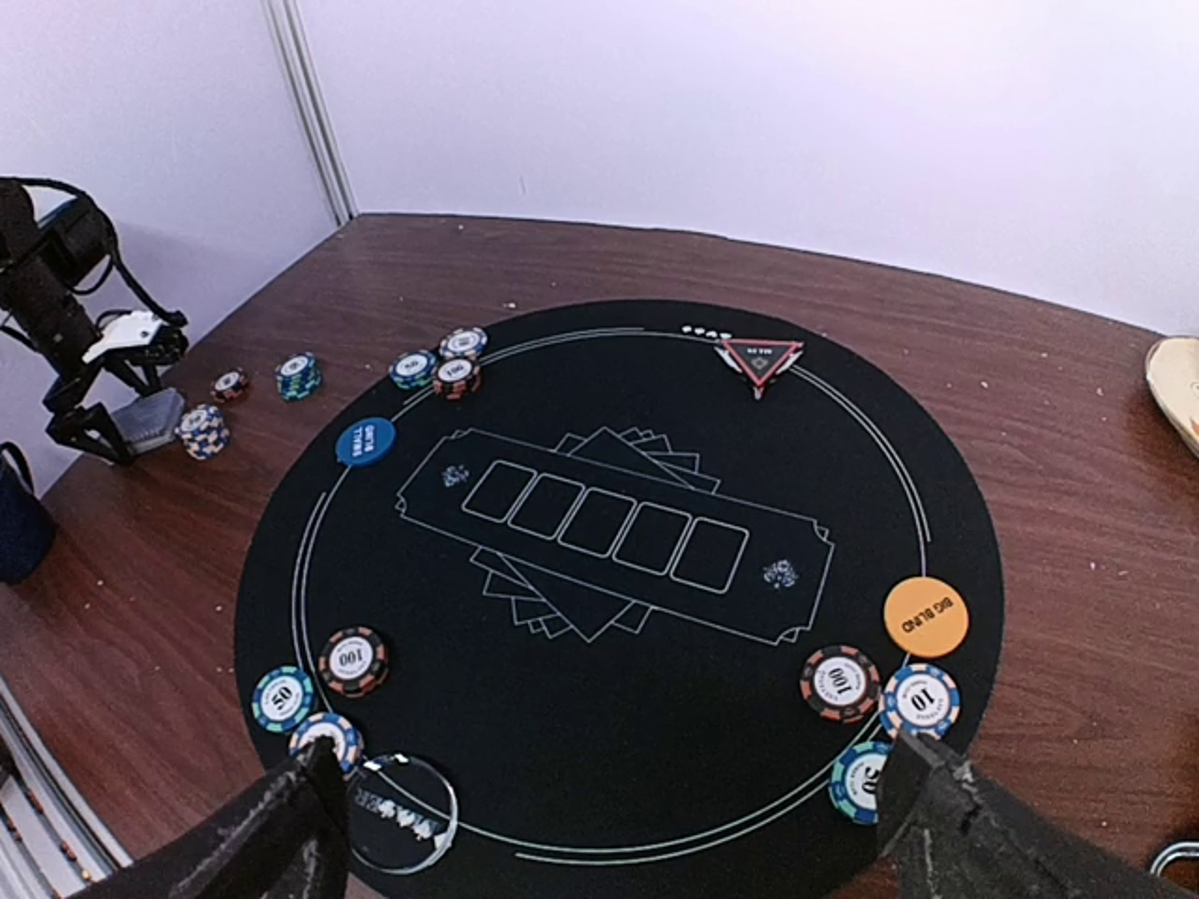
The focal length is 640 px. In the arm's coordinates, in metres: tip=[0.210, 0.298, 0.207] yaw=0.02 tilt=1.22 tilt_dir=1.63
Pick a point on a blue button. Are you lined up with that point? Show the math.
Blue button: pixel (364, 441)
Going straight down, the gripper lands at: (672, 896)
Error right in the picture ≈ -0.208 m
Error up in the picture ≈ 0.299 m
Picture right, in the arm's axes = (cos(yaw), sin(yaw)) = (cos(0.02), sin(0.02)) = (1.000, 0.020)
Picture up, in the arm's axes = (-sin(yaw), cos(yaw)) = (-0.020, 1.000)
Move = error right × picture right + error up × picture up = -0.208 × (1.000, 0.020) + 0.299 × (-0.020, 1.000) = (-0.214, 0.295) m
Target = tip + move = (0.210, 0.298) + (-0.214, 0.295) = (-0.004, 0.593) m
Length of the move = √((-0.214)² + 0.295²) = 0.364 m
Lined up (within 0.02 m)? 0.364 ≥ 0.02, so no
